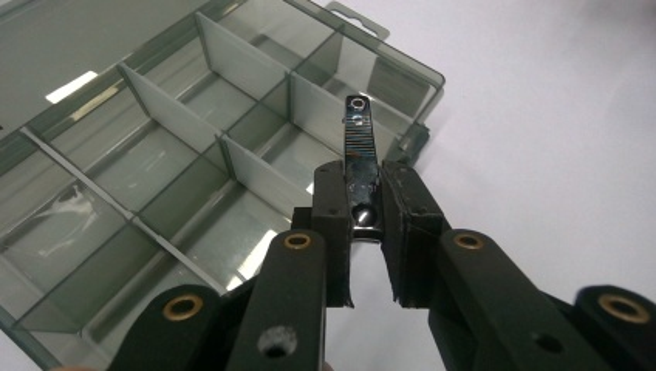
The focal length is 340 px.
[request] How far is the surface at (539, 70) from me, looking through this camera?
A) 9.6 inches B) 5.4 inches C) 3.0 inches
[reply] A
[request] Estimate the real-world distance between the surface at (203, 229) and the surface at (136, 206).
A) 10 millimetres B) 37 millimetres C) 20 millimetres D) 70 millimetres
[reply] B
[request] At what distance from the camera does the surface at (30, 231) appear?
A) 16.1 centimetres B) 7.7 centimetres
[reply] A
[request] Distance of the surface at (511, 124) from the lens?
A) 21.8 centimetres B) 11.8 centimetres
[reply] A
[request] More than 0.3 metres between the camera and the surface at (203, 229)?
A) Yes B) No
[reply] B
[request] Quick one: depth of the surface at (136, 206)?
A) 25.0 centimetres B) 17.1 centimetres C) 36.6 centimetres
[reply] B
